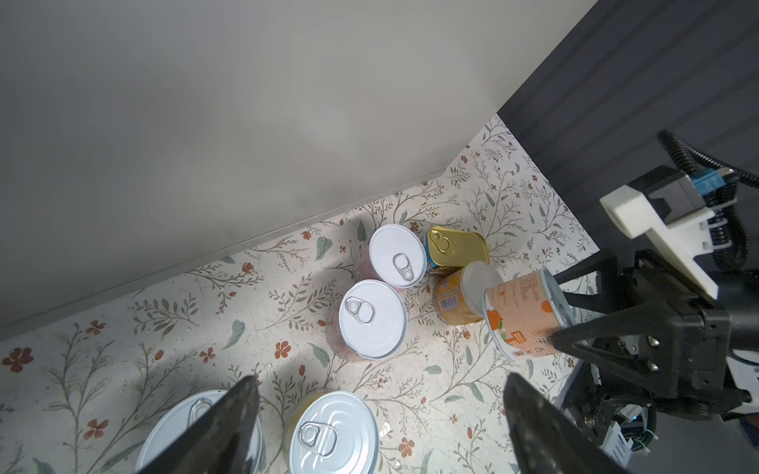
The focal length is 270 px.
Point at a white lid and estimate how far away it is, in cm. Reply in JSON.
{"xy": [396, 249], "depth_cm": 31.6}
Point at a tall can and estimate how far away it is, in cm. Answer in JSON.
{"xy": [188, 410], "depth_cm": 19.3}
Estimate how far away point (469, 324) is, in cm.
38.7
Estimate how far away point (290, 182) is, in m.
0.241
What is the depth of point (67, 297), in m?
0.211
